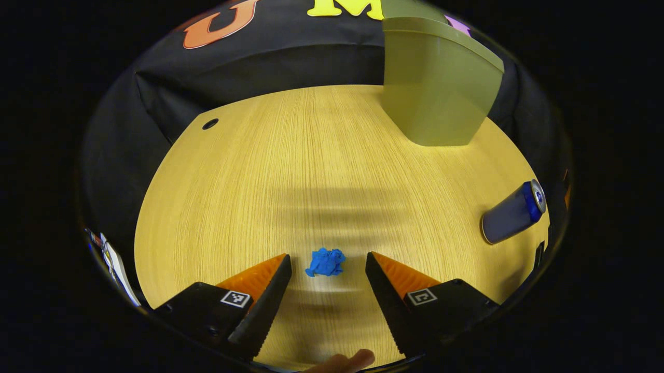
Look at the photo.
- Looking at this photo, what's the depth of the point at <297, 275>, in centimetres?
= 14.6
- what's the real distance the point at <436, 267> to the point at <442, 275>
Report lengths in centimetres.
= 1.6
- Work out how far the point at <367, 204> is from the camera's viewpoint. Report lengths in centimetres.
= 19.1
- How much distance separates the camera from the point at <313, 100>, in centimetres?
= 36.7
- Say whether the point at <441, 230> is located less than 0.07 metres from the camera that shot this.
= No
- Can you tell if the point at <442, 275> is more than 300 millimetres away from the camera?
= No
